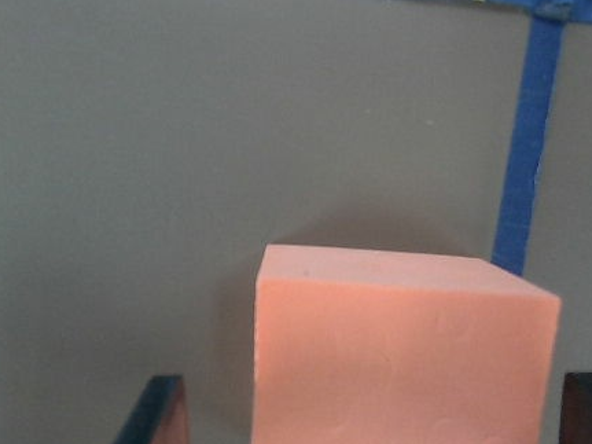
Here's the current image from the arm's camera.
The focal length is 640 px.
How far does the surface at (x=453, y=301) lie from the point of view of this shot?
Depth: 0.127 m.
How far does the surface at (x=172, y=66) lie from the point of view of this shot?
Depth: 0.182 m.
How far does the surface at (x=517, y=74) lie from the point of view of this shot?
Depth: 0.181 m.
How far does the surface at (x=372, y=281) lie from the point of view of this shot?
Depth: 0.132 m.
